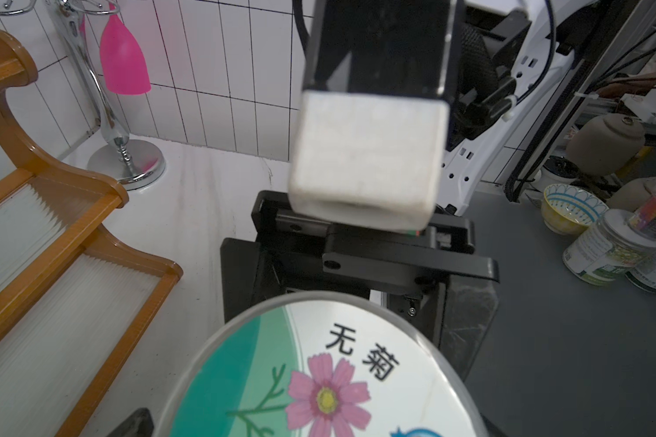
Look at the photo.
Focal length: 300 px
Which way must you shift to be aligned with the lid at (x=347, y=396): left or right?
right

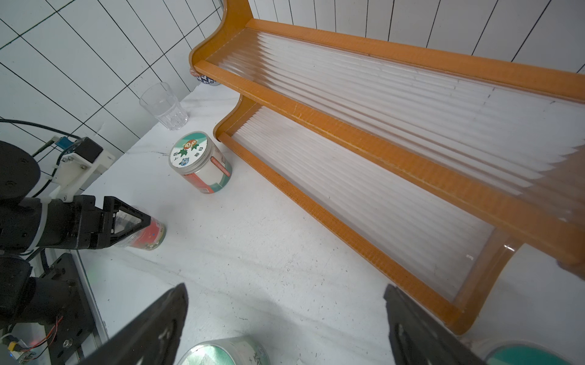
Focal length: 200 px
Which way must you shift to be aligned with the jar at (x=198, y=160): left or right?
left

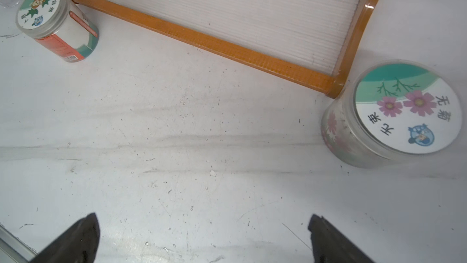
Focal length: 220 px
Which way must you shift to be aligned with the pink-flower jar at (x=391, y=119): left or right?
right

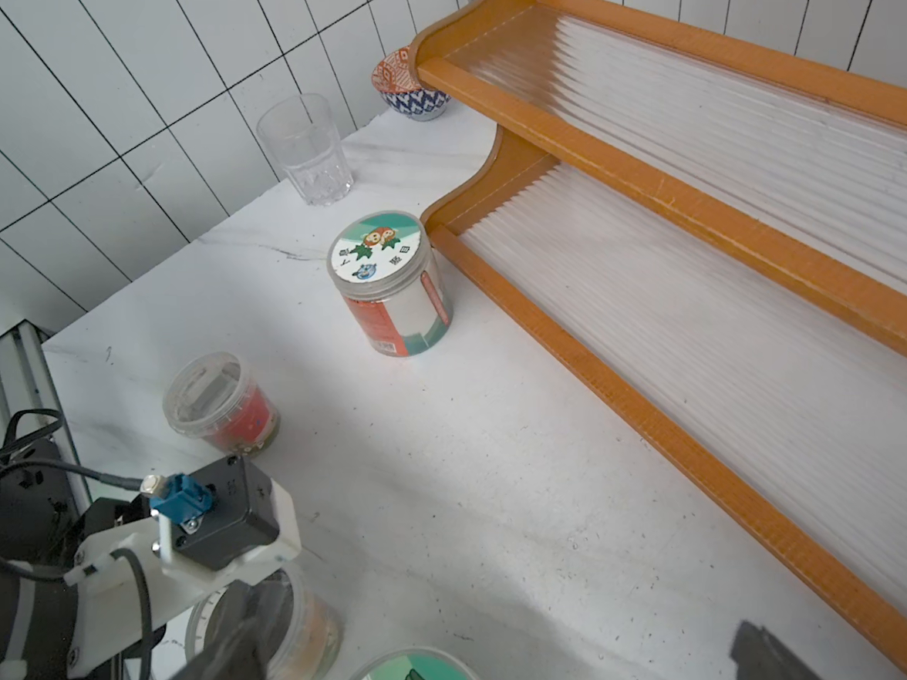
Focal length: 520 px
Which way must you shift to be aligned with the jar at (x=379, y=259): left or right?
left

